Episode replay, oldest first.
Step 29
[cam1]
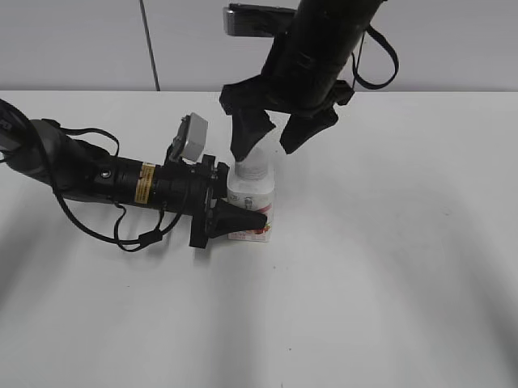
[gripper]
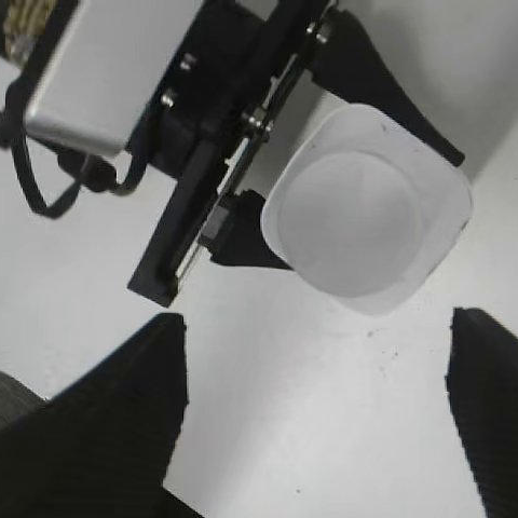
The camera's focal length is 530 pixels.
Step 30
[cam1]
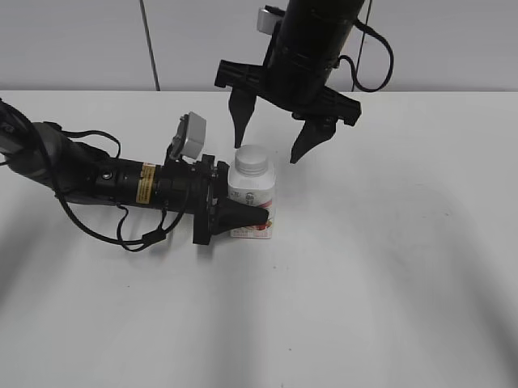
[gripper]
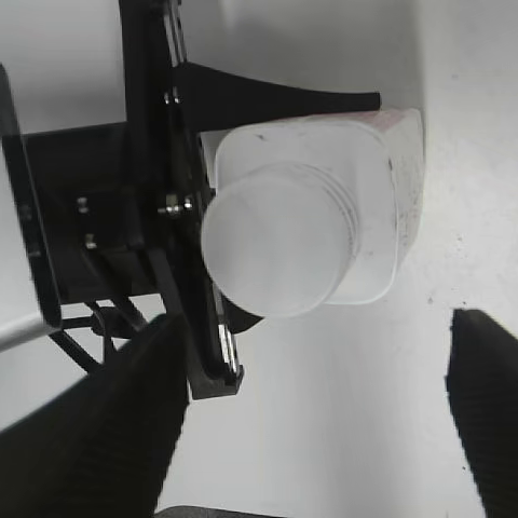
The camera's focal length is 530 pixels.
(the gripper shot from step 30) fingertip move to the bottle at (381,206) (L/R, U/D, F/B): right: 2.0 cm, up: 1.5 cm, forward: 5.1 cm
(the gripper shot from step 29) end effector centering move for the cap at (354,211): right: 1.1 cm, up: 2.0 cm
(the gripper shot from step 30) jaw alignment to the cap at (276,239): left: 1.1 cm, up: 1.4 cm
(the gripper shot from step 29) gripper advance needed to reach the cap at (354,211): 3.5 cm
